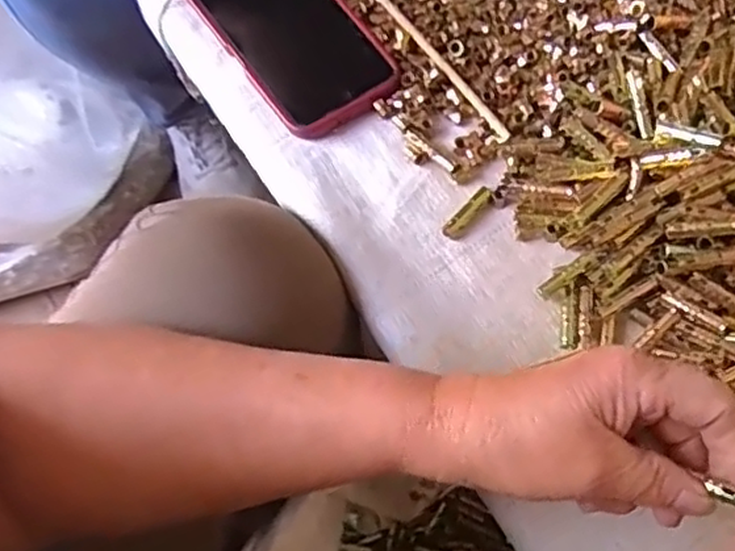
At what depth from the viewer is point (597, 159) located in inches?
17.00

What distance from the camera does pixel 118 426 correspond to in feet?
1.092

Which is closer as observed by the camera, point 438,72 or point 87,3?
point 438,72

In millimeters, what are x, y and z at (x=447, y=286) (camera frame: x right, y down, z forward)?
(49, 6, 435)

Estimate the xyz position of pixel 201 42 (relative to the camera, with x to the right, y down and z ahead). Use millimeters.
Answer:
(-100, -148, 528)

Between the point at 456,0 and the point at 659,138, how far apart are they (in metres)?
0.168

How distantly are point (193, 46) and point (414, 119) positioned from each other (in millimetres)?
158

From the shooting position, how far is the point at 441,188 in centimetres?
46.0

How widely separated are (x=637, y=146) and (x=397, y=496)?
0.272 metres

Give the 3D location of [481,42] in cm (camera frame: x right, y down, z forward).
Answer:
(7.6, -14.9, 48.5)

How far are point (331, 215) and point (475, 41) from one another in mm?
148

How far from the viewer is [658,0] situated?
469mm

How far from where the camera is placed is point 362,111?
1.586 feet

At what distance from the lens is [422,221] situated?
0.454 meters

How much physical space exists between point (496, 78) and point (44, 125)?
1.754 feet

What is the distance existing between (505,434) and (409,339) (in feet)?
0.432

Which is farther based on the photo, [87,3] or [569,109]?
[87,3]

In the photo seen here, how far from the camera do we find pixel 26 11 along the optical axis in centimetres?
59.8

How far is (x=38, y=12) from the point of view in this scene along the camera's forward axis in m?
0.590

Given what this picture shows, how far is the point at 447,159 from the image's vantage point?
0.466 meters
